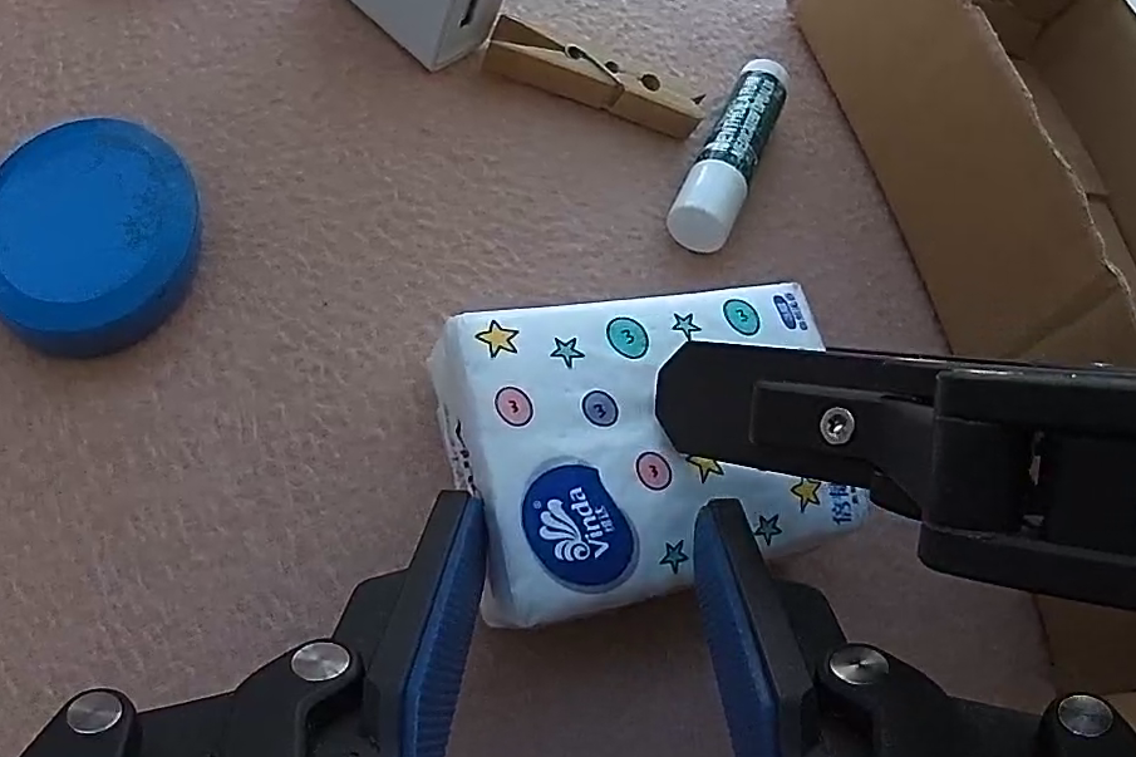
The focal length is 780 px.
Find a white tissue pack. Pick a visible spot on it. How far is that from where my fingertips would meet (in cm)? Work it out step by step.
Where the fingertips would meet: at (587, 513), depth ≈ 13.1 cm
White tissue pack: at (546, 398), depth ≈ 12.8 cm
Forward = object depth - fingertip depth = 12.8 - 13.1 = -0.3 cm
Right of the fingertips ≈ -0.7 cm
Down from the fingertips ≈ -2.0 cm
Total distance = √(forward² + right² + down²) = √((-0.3)² + (-0.7)² + (-2.0)²) = 2.1 cm
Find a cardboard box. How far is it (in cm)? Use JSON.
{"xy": [1070, 211], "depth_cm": 16.3}
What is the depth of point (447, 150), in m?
0.179
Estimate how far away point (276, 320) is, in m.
0.145
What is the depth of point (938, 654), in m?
0.165
